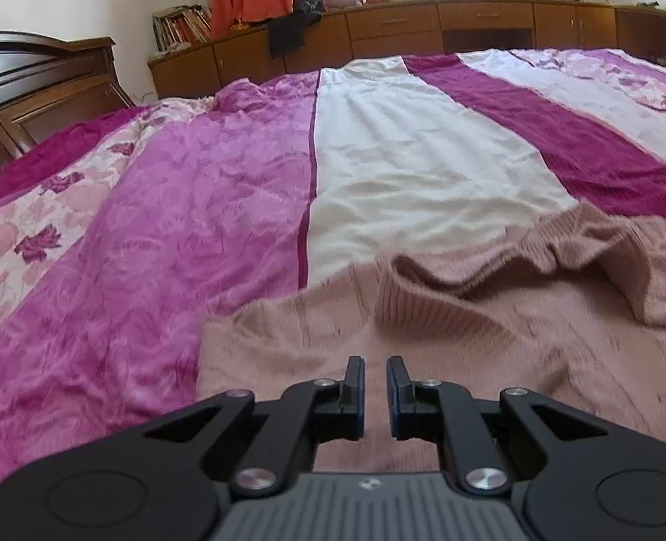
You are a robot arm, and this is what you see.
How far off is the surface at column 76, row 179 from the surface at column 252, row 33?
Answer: 165.0 cm
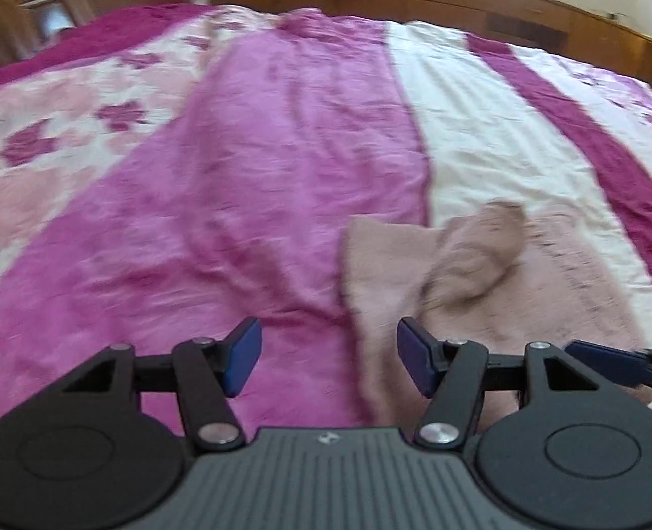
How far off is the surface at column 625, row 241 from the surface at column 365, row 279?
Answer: 35.9 cm
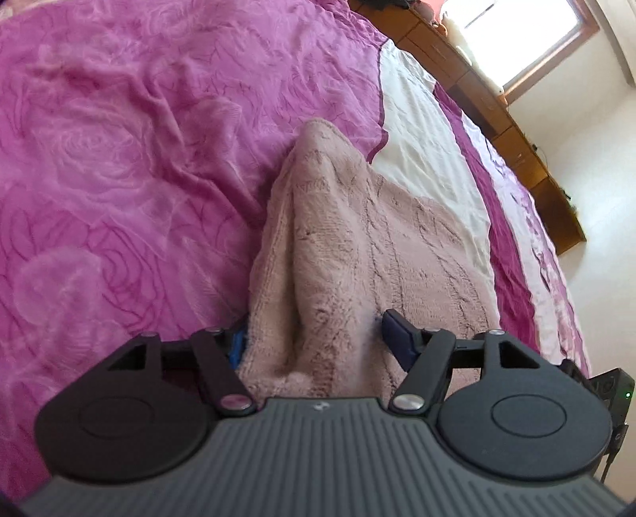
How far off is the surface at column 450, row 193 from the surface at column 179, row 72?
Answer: 41.5 cm
